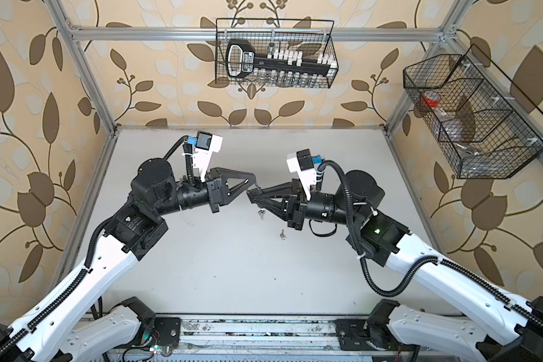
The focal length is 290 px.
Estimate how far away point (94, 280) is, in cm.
43.8
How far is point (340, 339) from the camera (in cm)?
74.1
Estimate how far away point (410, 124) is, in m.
1.149
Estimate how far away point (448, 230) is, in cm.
94.3
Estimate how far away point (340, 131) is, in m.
1.220
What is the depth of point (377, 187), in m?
0.504
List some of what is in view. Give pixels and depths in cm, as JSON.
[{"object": "aluminium frame", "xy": [107, 148], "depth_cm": 123.1}, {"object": "aluminium base rail", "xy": [267, 345], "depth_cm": 74.4}]
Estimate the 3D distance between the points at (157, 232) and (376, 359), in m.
0.638
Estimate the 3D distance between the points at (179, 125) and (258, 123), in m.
0.341
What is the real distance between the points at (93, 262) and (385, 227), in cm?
50.1
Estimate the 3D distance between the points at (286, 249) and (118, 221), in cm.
56.3
